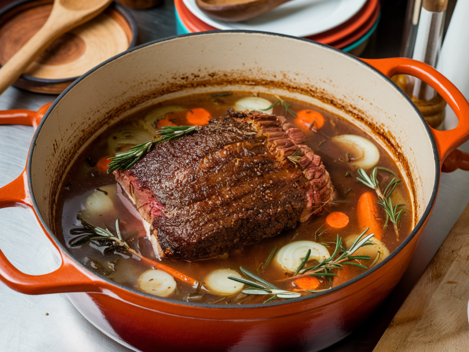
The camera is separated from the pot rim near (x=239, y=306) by 40.0 centimeters.
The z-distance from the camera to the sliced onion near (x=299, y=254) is 50.6 centimeters.
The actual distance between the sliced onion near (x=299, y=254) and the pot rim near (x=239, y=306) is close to 11.6 centimeters.
